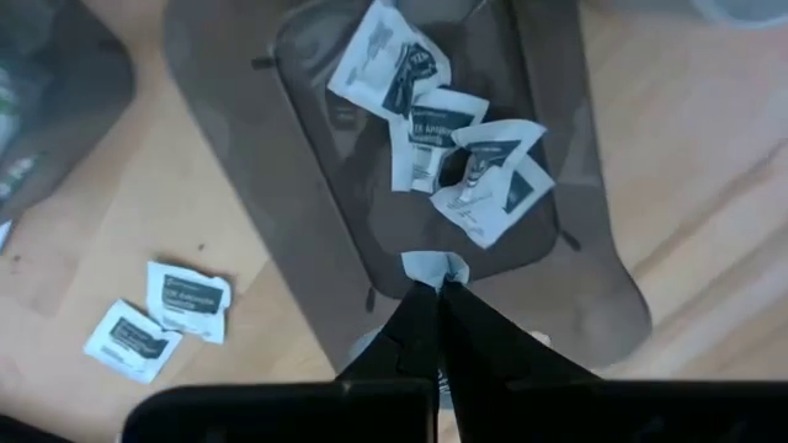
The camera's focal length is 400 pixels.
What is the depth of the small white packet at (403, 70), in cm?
19.6
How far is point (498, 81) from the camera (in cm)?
20.2
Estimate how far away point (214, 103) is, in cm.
20.8
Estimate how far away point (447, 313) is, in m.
0.087
